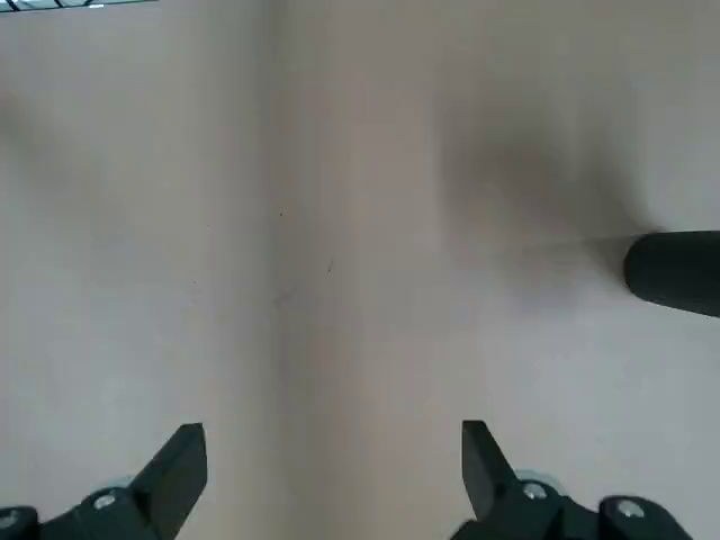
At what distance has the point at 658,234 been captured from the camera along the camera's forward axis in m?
0.566

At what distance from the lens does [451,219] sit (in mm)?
592

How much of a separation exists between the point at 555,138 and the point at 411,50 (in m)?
0.226

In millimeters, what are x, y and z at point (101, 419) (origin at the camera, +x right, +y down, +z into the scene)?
(-375, 213, 624)

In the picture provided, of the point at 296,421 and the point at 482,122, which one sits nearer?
the point at 482,122

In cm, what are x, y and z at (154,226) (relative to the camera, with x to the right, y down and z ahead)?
(-28.8, -6.3, 60.4)

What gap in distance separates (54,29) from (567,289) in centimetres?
78.3

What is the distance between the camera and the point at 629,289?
0.591 m

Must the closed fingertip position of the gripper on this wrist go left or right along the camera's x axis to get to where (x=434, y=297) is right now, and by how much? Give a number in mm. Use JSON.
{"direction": "right", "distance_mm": 109}

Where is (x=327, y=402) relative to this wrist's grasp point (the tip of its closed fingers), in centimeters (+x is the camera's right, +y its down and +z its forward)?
(-3.9, 13.0, 46.0)

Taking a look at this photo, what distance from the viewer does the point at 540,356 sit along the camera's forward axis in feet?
1.972

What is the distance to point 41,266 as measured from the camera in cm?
61.2

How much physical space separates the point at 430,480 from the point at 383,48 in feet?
1.973

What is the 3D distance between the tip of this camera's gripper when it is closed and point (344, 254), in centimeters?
45.1

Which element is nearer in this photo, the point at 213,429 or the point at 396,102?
the point at 396,102

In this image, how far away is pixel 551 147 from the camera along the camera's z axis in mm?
581

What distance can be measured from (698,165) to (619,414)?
1.159 feet

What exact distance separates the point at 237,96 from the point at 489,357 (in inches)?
19.57

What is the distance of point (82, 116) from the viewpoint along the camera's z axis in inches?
23.47

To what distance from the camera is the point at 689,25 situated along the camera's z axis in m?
0.565

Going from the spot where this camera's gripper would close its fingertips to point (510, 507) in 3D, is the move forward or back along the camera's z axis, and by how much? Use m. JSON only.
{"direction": "back", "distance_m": 0.064}

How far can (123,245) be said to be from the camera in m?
0.607

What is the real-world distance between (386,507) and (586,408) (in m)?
0.316

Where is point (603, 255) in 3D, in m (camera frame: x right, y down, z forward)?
(0.329, -0.022, 0.589)
